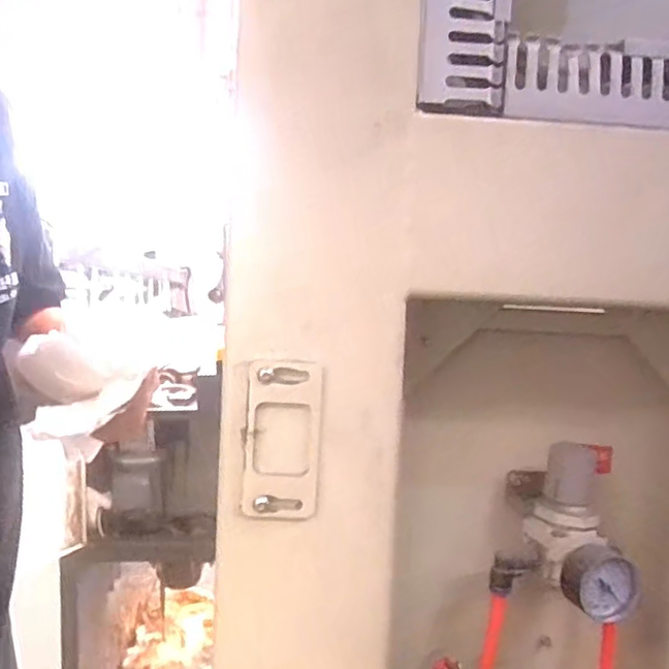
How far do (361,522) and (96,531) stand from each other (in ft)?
4.168

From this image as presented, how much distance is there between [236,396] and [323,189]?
12.1 cm

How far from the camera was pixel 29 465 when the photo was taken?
1.356 metres

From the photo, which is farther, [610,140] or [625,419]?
[625,419]

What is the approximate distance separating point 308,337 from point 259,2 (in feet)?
0.598

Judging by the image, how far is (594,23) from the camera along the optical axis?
1.299 feet

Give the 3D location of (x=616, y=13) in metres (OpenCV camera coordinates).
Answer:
(0.167, -0.190, 0.384)

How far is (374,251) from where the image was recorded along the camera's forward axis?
35.0 centimetres

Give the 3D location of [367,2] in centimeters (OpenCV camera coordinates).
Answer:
(1.7, -17.7, 34.6)

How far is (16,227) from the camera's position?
1.999 ft

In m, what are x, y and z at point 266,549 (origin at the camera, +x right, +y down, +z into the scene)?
(-0.037, 0.117, 0.351)

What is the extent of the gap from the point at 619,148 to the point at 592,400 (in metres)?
0.180

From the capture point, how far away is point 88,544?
1440 mm

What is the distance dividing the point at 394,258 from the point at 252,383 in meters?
0.102

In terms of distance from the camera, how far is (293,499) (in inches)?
13.73

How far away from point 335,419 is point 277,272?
8.6 cm

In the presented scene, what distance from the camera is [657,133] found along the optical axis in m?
0.357

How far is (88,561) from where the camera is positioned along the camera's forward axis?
1.456 metres

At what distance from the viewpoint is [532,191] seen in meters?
0.360

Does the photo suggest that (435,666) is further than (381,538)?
Yes

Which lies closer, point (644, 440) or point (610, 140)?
point (610, 140)
